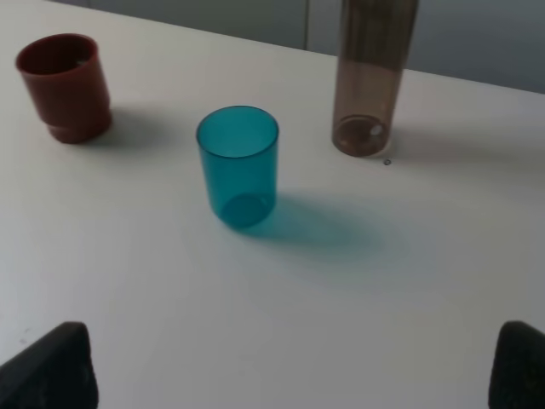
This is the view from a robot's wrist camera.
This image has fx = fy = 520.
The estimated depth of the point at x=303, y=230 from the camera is 47.4 cm.
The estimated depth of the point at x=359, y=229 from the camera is 47.4 cm.
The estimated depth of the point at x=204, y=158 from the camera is 41.7 cm.
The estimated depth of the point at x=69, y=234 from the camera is 47.6 cm.
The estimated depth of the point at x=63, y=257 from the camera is 45.9 cm.
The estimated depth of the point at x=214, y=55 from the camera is 65.5 cm.
